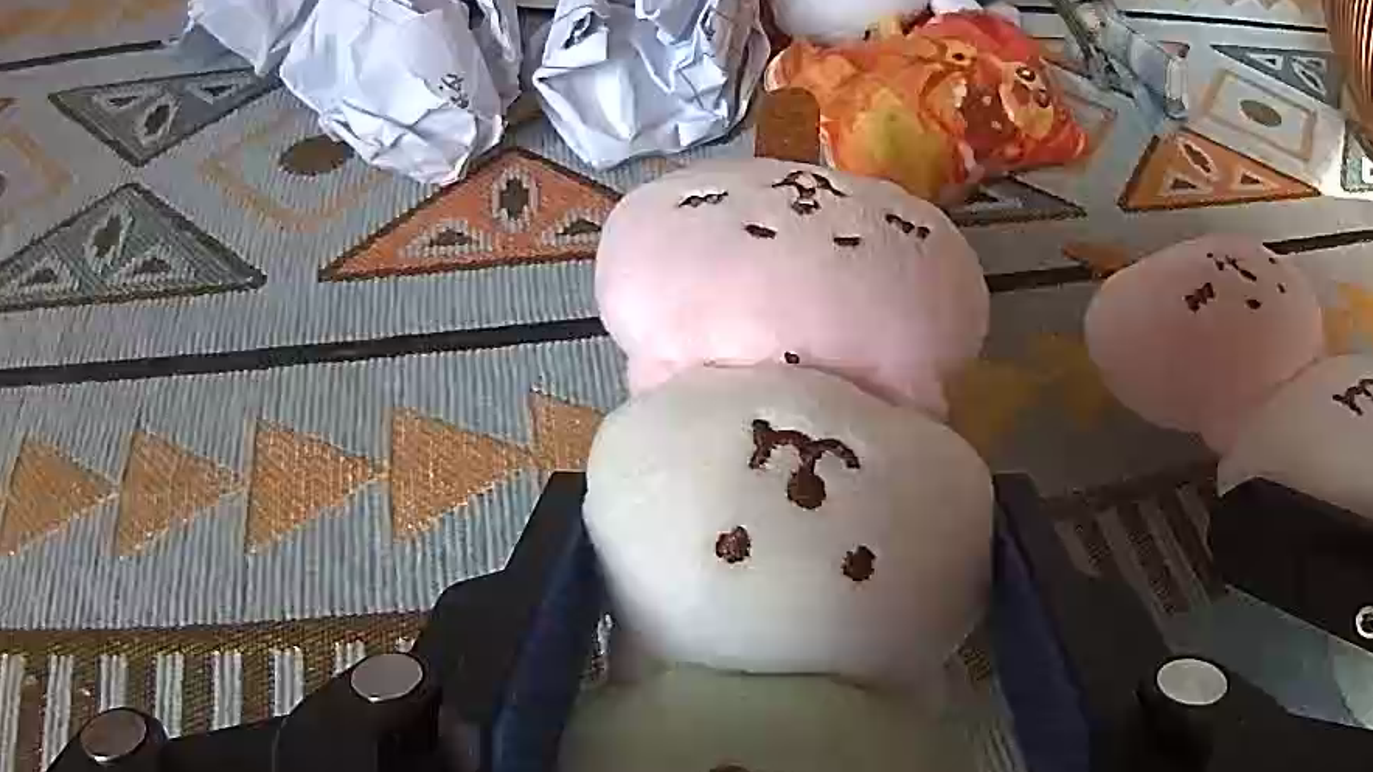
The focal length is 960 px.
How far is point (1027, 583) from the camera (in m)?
0.093
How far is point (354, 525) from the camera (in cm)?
14.4
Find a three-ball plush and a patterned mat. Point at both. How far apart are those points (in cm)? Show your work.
Three-ball plush: at (785, 552), depth: about 9.4 cm
Patterned mat: at (16, 303), depth: about 16.0 cm
Difference in the image plane: about 16.9 cm
Depth difference = 16.0 - 9.4 = 6.6 cm
Distance = sqrt(difference in the image plane^2 + depth difference^2) = sqrt(16.9^2 + 6.6^2) = 18.1 cm
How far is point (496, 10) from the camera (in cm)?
20.1
